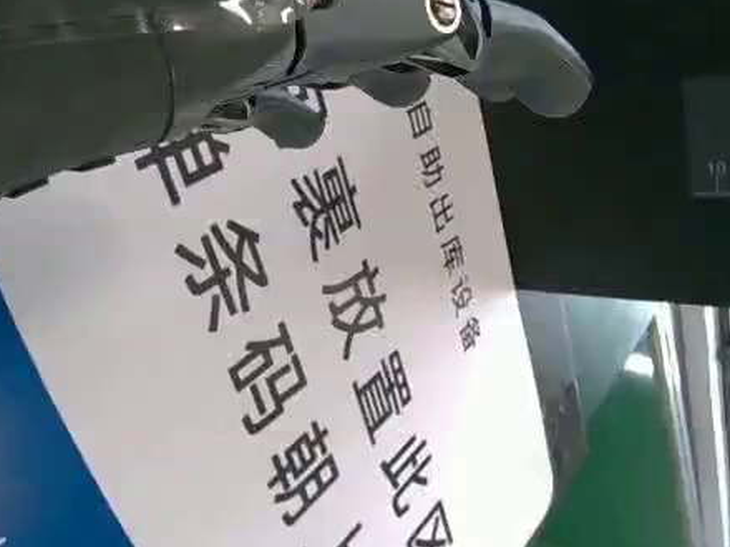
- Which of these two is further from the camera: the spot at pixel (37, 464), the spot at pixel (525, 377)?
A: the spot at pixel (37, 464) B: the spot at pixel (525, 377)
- B
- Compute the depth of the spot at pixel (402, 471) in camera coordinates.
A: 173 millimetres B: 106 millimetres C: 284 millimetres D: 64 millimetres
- C
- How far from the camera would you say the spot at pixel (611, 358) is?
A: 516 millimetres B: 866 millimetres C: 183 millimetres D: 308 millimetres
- A
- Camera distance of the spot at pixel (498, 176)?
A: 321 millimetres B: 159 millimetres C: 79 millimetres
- A
